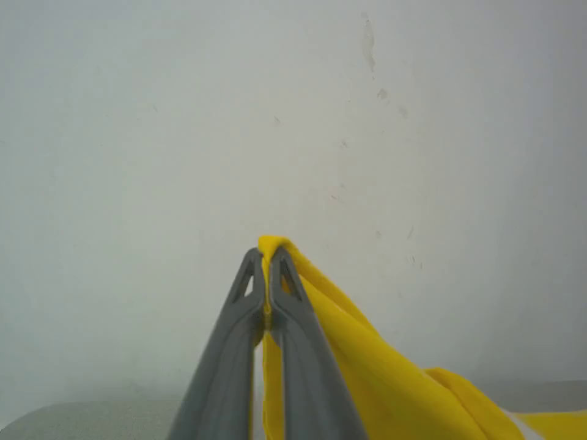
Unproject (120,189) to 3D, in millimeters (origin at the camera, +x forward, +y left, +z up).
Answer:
(498, 295, 51)

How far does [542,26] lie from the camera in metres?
0.538

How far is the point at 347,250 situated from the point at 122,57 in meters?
0.502

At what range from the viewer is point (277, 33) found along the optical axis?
482 mm

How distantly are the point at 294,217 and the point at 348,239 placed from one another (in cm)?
11.2

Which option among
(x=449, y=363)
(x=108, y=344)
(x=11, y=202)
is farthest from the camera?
(x=449, y=363)

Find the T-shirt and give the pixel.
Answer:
(376, 373)

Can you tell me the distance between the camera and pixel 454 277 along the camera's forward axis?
0.623 m

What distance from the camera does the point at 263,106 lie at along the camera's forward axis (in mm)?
501

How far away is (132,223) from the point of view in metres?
0.514

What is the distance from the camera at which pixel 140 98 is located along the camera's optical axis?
471 millimetres

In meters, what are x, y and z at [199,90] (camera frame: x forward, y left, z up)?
(0.481, 0.153, 0.212)

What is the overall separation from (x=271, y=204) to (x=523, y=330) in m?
0.625

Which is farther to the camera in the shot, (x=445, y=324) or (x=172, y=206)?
(x=445, y=324)

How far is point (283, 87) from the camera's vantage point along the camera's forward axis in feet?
1.641

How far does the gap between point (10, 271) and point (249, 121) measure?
0.502 meters

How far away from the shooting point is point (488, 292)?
2.109ft

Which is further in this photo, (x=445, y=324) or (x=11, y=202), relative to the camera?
(x=445, y=324)
